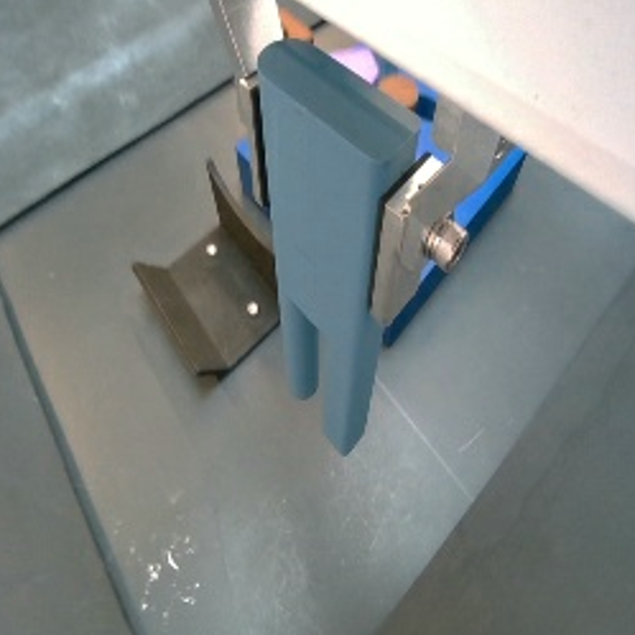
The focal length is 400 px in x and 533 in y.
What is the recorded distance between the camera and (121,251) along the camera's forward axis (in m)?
0.44

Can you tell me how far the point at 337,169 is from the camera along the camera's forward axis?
0.358 feet

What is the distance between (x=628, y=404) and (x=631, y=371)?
3.3 centimetres

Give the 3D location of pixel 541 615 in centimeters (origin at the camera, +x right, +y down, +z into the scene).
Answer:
(13.3, 13.3, 23.6)

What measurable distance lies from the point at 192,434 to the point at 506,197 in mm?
396

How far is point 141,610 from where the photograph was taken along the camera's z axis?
301 mm

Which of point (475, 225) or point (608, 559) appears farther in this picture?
point (475, 225)

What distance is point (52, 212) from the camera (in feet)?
1.53

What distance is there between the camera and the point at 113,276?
428 mm

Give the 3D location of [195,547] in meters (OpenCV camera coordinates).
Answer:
(-0.099, 0.139, 0.319)

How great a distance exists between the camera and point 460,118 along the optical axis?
0.09 meters

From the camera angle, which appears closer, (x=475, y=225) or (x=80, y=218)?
(x=475, y=225)

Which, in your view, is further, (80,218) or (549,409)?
(80,218)

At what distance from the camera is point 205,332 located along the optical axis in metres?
0.39

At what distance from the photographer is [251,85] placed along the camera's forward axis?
0.13 m

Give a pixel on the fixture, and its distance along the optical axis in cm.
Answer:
(212, 294), 40.7 cm

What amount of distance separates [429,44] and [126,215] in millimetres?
463

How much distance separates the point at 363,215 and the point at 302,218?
2.9 centimetres

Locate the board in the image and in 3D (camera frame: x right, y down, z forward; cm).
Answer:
(478, 205), at (15.9, -8.3, 39.4)
